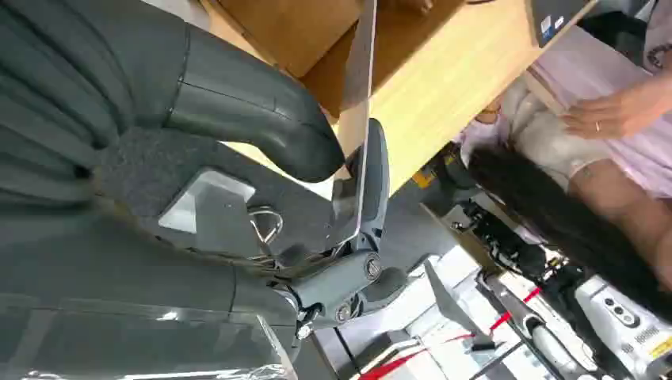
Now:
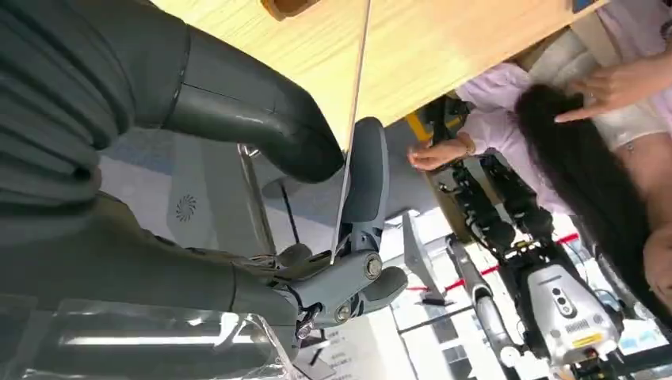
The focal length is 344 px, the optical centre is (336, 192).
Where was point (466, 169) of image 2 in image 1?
[475, 204]
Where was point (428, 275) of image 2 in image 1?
[467, 318]
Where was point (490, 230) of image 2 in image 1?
[520, 255]
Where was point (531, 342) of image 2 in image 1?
[605, 365]
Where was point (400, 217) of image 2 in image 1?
[422, 266]
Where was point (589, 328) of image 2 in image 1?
[659, 334]
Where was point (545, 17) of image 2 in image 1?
[519, 56]
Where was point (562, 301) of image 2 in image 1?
[619, 310]
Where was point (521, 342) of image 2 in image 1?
[594, 367]
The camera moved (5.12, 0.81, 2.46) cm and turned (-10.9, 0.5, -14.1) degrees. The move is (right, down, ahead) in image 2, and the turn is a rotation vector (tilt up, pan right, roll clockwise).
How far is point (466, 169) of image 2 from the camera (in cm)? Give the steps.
Same point in image 1: (475, 204)
Lens distortion: small
Without the rotation = (475, 204) rotated by (10.9, -0.5, 14.1) degrees = (473, 172)
Disparity in x = 473 − 466 = 7 px, too small to triangulate
Depth by eye ≈ 191.5 cm
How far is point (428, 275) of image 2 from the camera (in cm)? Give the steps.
Same point in image 1: (467, 318)
Lens distortion: small
Without the rotation = (467, 318) rotated by (10.9, -0.5, 14.1) degrees = (432, 274)
Disparity in x = 432 − 428 = 4 px, too small to triangulate
Depth by eye ≈ 329.8 cm
